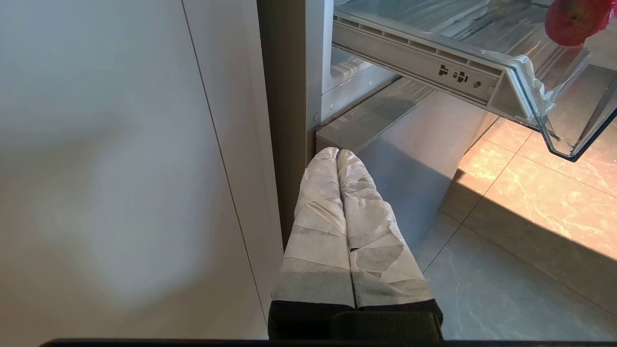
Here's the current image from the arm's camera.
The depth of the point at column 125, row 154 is 23 cm.
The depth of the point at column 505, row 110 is 28 cm.
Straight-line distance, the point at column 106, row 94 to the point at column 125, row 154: 5 cm.
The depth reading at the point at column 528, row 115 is 26 cm.
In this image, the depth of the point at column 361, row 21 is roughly 35 cm.
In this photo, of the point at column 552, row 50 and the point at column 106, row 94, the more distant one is the point at column 552, row 50.
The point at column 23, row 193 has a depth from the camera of 19 cm.
